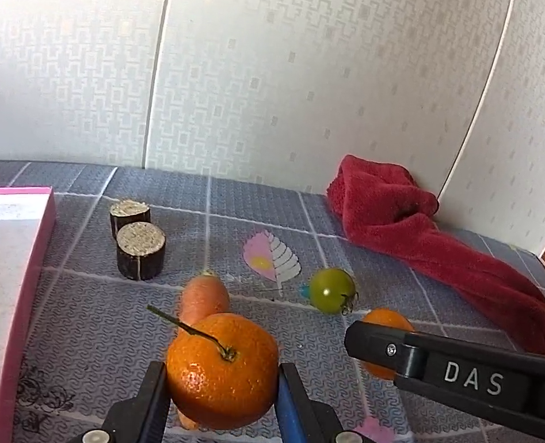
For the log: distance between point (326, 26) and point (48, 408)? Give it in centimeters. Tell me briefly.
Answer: distance from point (326, 26) to point (48, 408) is roughly 39.6 centimeters
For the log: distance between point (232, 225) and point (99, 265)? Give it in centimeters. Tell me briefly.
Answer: distance from point (232, 225) to point (99, 265) is roughly 12.8 centimeters
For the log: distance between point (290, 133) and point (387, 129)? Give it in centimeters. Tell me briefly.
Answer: distance from point (290, 133) to point (387, 129) is roughly 12.1 centimeters
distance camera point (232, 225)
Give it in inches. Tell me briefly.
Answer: The camera sees point (232, 225) at a depth of 12.5 inches.
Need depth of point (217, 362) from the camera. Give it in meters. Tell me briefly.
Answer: Point (217, 362) is at a depth of 0.101 meters.
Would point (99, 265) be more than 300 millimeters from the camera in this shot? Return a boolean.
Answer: False
